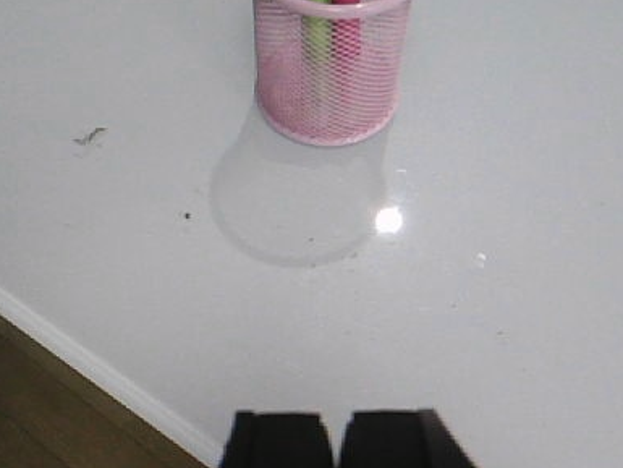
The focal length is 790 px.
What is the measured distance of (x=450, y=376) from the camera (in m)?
0.370

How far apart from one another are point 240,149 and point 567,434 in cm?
22.0

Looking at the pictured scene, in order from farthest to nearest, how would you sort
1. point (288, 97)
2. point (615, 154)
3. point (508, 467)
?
point (615, 154)
point (288, 97)
point (508, 467)

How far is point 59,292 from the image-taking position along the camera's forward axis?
1.269 feet

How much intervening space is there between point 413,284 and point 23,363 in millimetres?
951

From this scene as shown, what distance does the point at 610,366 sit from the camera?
0.374m

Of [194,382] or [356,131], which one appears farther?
[356,131]

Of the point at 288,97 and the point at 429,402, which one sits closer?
the point at 429,402

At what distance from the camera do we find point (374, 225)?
1.352 ft

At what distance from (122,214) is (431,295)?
163 millimetres

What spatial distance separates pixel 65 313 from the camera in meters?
0.381

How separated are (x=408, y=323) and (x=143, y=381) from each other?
0.419 feet

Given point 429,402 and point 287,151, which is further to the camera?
point 287,151

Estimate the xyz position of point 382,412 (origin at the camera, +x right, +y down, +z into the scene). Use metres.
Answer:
(0.010, 0.025, 0.109)

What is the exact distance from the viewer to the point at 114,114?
44.6 cm

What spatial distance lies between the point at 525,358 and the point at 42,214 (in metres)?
0.250

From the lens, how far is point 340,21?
0.361 meters

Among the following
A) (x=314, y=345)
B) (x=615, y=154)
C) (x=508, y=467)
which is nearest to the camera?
(x=508, y=467)

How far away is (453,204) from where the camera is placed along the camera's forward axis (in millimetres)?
421

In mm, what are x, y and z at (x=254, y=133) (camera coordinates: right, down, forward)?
(-31, -55, 442)

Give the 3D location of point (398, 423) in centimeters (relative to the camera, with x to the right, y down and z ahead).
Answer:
(1.2, 2.6, 10.7)

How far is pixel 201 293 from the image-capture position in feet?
1.274

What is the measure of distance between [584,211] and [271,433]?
0.352 meters
